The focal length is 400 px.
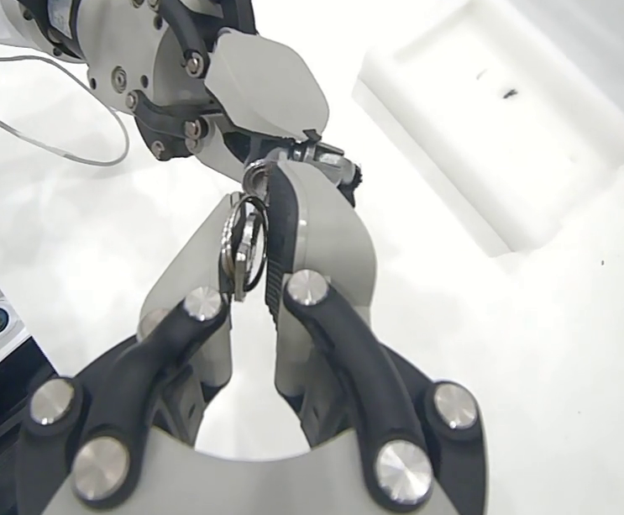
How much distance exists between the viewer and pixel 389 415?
0.221ft

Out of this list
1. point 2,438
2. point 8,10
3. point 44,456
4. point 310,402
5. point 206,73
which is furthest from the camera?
point 2,438

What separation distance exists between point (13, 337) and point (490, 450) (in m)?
0.728

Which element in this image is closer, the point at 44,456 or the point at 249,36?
the point at 44,456

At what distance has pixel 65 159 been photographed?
41.9 cm

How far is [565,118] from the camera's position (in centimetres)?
42.4

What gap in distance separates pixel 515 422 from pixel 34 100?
62.6 cm

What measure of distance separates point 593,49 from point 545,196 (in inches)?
41.25

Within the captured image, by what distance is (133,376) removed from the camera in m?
0.069

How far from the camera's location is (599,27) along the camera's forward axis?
3.675 ft

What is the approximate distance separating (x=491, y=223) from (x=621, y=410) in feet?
0.726

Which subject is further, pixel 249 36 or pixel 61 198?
pixel 61 198

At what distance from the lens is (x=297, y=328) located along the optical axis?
0.085 meters

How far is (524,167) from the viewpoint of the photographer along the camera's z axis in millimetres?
427

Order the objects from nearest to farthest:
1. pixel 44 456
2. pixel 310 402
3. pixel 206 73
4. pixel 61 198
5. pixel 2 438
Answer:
pixel 44 456 < pixel 310 402 < pixel 206 73 < pixel 61 198 < pixel 2 438

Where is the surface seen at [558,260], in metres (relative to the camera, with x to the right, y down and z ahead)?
(0.253, 0.002, 0.438)

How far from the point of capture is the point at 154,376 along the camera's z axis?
71mm

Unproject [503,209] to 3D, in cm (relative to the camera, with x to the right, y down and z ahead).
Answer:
(18.4, -4.8, 40.1)

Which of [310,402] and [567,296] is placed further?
[567,296]

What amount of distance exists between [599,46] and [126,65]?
1.427 meters

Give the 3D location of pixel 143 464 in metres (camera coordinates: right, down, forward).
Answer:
(-0.025, 0.030, 0.062)

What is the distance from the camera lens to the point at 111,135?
422 mm

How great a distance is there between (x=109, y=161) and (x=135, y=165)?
0.102ft
